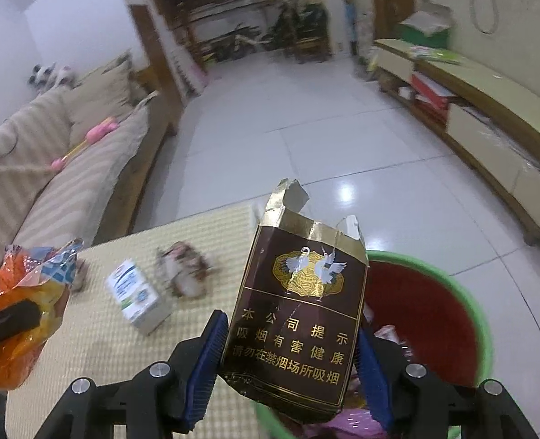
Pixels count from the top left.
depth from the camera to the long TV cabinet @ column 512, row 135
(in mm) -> 690 millimetres.
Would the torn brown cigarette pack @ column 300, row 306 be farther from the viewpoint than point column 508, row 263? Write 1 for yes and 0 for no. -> 0
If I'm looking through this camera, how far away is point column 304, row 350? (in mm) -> 92 millimetres.
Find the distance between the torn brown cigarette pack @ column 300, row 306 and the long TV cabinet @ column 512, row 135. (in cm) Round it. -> 111 centimetres.
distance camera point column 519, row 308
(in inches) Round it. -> 22 inches.
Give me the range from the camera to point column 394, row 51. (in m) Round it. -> 1.32 metres.
